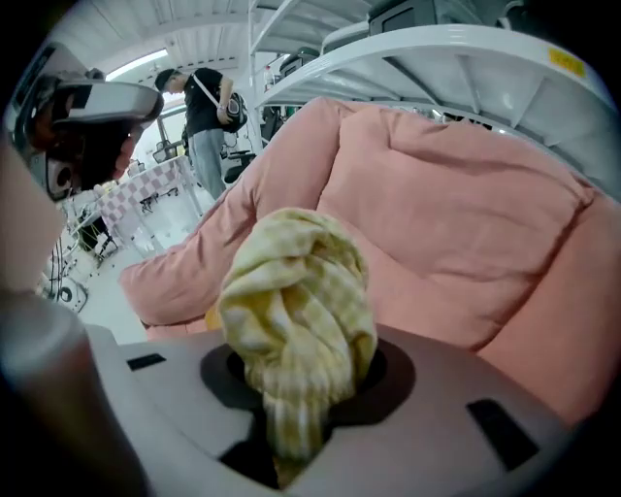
(1) Work out which of the point at (393,289) and the point at (440,249) is closer to the camera.
Solution: Should be the point at (440,249).
(2) Work out which of the point at (359,184) and the point at (401,153) is closer to the camera.
Solution: Should be the point at (401,153).
(3) Work out which of the point at (209,221) and the point at (401,311) is closer to the camera.
Solution: Should be the point at (401,311).
